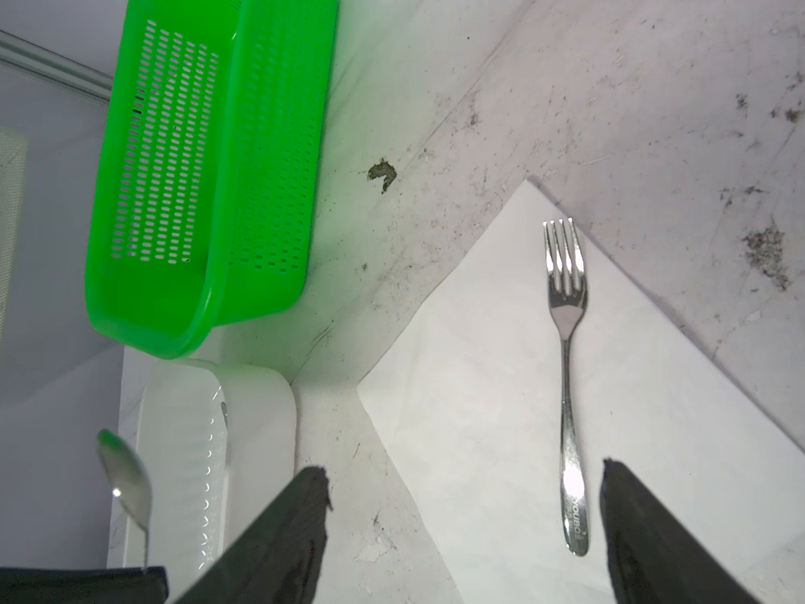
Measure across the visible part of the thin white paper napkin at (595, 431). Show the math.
Real span: about 19.3 cm
Edges: (452, 575), (687, 339)
Apparent span = sqrt((687 - 452)^2 + (575 - 339)^2) = 333 px
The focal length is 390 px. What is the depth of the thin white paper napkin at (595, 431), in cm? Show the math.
Distance = focal length * real span / apparent span = 390 * 19.3 / 333 = 22.6 cm
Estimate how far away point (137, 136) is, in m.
0.410
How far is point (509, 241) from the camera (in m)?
0.245
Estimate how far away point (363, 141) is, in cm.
33.2
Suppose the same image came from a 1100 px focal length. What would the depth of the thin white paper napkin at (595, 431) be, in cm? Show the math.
Distance = focal length * real span / apparent span = 1100 * 19.3 / 333 = 63.8 cm
